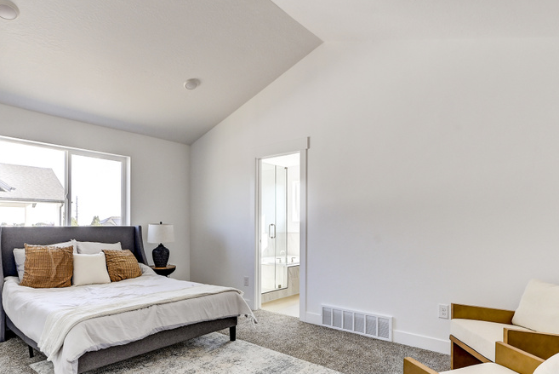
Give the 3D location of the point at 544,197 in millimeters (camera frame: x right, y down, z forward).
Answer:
(2063, 102, 3058)

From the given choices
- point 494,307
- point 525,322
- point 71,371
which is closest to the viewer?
point 71,371

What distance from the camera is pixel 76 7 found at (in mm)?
2912

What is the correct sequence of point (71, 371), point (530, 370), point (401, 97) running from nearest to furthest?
point (530, 370)
point (71, 371)
point (401, 97)

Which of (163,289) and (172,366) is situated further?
(163,289)

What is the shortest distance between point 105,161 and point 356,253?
3.50 meters

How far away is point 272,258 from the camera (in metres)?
5.62

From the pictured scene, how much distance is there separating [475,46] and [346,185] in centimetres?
165

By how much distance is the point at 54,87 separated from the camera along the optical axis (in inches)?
149

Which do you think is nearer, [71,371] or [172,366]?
[71,371]

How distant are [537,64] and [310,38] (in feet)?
6.84

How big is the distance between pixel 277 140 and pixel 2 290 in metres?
3.41

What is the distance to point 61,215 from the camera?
4367 mm

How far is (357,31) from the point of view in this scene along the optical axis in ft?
12.6

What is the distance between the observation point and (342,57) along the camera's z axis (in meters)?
4.23

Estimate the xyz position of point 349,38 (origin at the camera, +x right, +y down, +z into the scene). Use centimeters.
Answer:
(71, -153, 412)

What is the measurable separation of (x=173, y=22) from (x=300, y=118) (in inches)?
70.4

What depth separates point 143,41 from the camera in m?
3.48

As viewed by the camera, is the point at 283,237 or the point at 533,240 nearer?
the point at 533,240

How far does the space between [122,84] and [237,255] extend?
8.34ft

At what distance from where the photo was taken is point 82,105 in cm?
422

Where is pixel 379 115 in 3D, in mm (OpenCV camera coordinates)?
(996, -706, 3936)

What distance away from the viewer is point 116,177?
16.4 ft
